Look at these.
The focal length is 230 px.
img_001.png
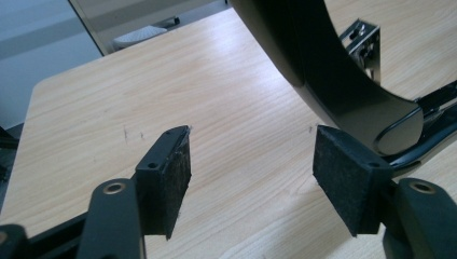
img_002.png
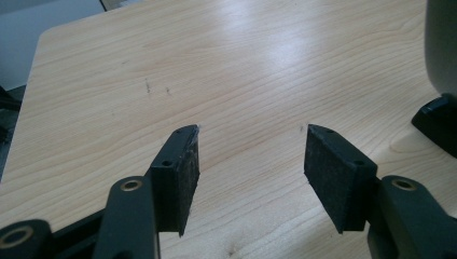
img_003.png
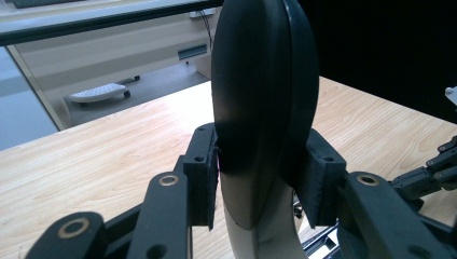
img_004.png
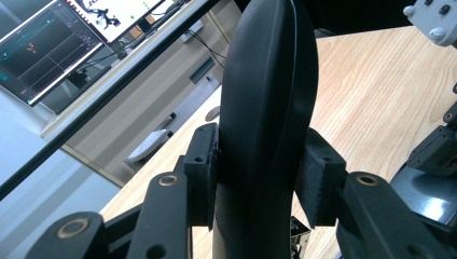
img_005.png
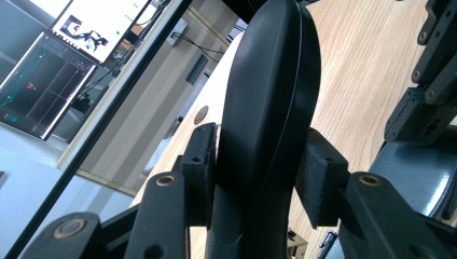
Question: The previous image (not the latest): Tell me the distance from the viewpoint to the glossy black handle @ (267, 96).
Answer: Roughly 7.3 centimeters from the viewpoint.

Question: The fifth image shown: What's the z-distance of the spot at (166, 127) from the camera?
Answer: That's 156.3 centimeters.

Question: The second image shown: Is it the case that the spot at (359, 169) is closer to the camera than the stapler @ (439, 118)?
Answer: Yes.

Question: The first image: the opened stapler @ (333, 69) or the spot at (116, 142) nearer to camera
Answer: Closer: the opened stapler @ (333, 69)

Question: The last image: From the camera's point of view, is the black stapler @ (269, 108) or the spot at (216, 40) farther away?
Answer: The spot at (216, 40) is the more distant one.

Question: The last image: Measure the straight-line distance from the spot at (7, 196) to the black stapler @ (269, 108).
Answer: approx 152.6 centimeters

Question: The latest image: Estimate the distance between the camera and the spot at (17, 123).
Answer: Somewhere near 144.7 centimeters.

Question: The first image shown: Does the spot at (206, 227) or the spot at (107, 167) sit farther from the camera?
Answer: The spot at (107, 167) is further away.

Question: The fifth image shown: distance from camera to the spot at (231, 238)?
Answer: The depth is 8.6 centimeters.

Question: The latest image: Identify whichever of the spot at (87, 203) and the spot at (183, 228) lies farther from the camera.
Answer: The spot at (87, 203) is deeper.

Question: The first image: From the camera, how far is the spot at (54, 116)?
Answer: I'd say 37.3 centimeters.

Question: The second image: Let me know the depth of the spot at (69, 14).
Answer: Estimated at 113.1 centimeters.

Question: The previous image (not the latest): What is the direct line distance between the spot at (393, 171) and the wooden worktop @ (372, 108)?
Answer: Roughly 9.6 centimeters in a straight line.

